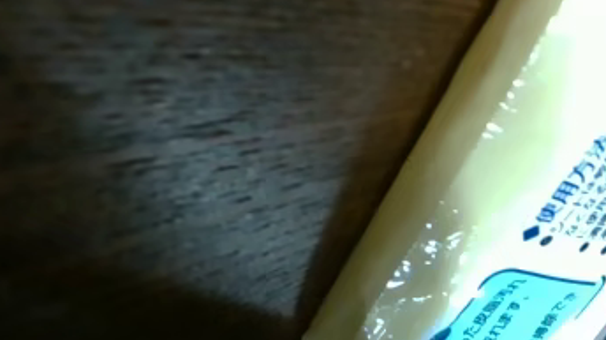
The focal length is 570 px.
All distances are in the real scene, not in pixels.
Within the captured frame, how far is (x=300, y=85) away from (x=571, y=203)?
60 millimetres

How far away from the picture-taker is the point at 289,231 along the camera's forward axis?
6.8 cm

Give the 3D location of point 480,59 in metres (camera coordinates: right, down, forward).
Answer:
(0.024, -0.015, 0.077)

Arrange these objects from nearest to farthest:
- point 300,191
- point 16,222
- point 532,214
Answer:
1. point 16,222
2. point 300,191
3. point 532,214

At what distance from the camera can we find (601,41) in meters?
0.077

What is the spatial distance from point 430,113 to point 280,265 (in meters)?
0.030

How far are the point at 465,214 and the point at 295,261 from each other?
27 mm

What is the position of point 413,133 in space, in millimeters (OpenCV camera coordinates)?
(15, -5, 79)

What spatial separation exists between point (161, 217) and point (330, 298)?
0.044m

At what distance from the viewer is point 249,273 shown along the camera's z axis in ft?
0.219

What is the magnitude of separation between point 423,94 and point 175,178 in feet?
0.127

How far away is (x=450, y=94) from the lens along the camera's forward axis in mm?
80

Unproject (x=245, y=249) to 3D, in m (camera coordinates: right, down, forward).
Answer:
(-0.006, 0.009, 0.063)

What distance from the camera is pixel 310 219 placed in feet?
0.230

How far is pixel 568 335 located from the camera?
11.2cm

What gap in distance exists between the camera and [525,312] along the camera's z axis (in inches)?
3.96

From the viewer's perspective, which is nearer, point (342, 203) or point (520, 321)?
point (342, 203)

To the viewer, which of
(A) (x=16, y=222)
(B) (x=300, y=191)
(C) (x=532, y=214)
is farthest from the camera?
(C) (x=532, y=214)

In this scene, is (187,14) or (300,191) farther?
(300,191)

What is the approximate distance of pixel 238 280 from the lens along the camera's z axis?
6.6cm

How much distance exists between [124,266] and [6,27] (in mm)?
24

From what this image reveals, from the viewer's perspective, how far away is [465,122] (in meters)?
0.078
